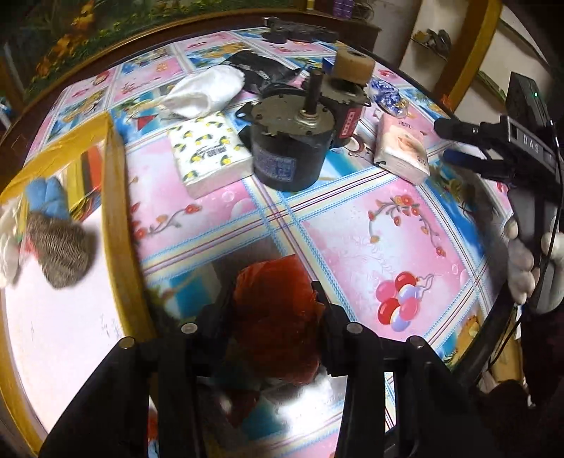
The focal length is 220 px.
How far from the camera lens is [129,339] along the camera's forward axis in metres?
0.066

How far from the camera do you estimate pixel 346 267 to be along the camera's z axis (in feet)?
0.465

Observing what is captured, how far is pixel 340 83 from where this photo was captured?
151 mm

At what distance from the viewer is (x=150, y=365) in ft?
0.203

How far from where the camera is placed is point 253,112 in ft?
0.418

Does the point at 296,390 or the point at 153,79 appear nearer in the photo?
the point at 296,390

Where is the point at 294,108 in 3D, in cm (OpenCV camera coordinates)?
(1.6, -8.4, 13.1)

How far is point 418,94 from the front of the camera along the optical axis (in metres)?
0.275

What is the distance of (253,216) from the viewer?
0.155m

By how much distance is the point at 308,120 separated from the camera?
0.123 metres

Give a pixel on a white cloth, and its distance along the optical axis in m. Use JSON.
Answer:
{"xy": [204, 92], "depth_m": 0.162}

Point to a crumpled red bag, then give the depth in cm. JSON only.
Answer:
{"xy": [278, 317], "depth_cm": 9.4}

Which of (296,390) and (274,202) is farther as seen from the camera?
(274,202)

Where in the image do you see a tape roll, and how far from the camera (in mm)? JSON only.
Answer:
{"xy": [352, 67], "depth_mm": 122}

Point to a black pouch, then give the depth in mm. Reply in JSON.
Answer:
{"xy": [260, 70], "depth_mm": 193}

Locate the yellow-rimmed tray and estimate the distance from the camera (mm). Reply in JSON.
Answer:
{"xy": [112, 197], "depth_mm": 125}

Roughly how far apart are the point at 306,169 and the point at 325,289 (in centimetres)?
8.1

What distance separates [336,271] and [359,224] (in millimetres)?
43

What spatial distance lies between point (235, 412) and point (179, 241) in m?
0.122

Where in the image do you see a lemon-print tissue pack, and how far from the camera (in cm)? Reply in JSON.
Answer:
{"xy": [207, 151], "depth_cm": 14.8}

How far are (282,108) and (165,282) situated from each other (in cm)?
14.1

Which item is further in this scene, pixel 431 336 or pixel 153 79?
pixel 153 79

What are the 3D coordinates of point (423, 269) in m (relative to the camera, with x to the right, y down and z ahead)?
(0.123, 0.031, 0.142)
